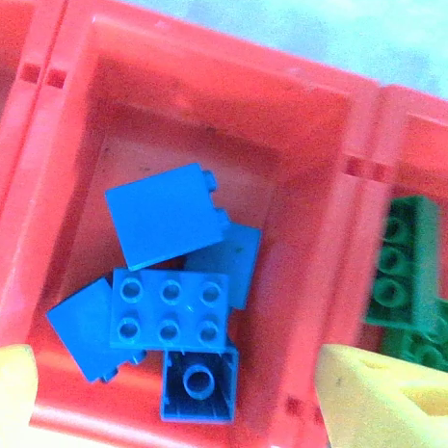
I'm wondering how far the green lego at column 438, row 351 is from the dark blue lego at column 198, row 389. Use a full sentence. The 3D distance between the dark blue lego at column 198, row 389 and the green lego at column 438, row 351 comes to 0.130 metres.
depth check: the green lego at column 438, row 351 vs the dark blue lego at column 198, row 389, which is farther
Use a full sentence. Of the two, the green lego at column 438, row 351 and the dark blue lego at column 198, row 389, the farther is the green lego.
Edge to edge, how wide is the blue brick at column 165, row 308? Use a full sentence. Measured across, the blue brick at column 165, row 308 comes to 0.032 metres.
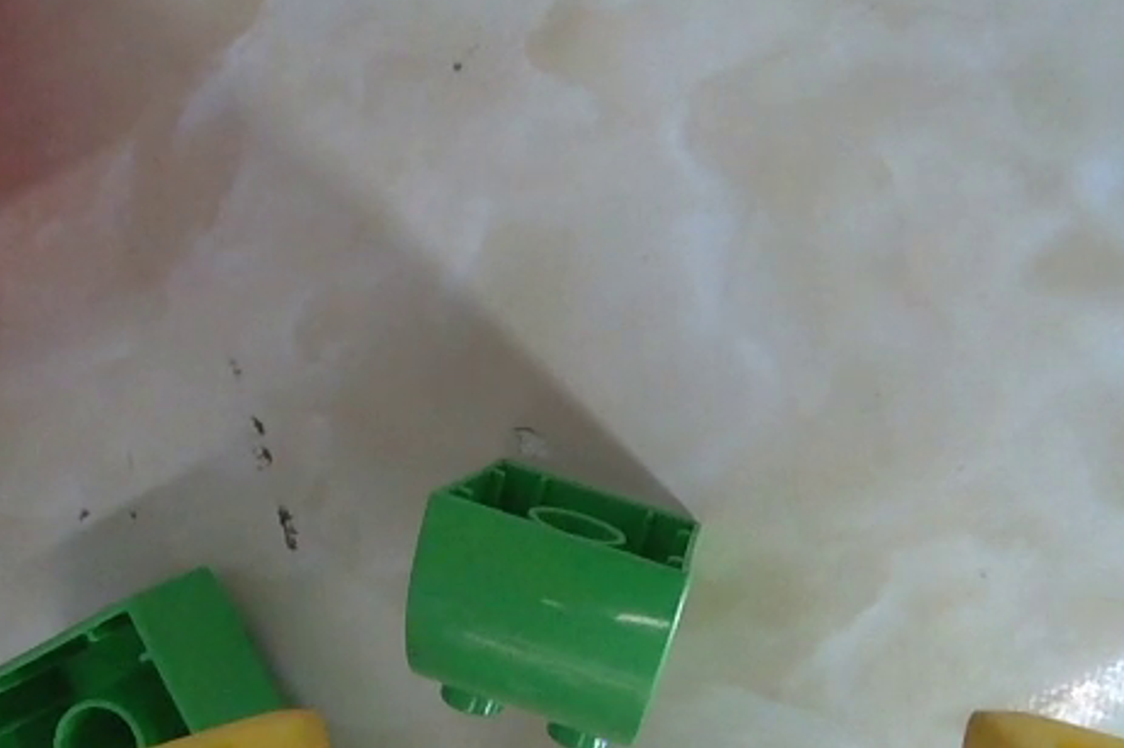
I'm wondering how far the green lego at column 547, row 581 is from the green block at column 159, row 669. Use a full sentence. The 3D distance between the green block at column 159, row 669 and the green lego at column 547, row 581 comes to 0.055 metres.
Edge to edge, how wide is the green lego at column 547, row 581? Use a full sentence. Measured across, the green lego at column 547, row 581 comes to 0.031 metres.
